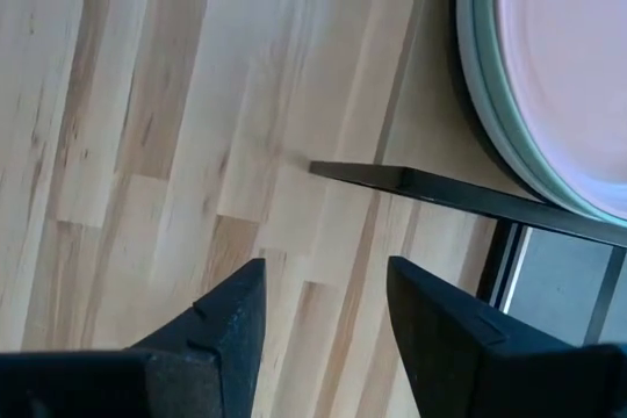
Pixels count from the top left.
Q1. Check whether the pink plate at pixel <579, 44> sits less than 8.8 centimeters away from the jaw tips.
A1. No

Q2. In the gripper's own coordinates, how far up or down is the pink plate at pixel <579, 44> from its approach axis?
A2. Up 6.6 centimeters

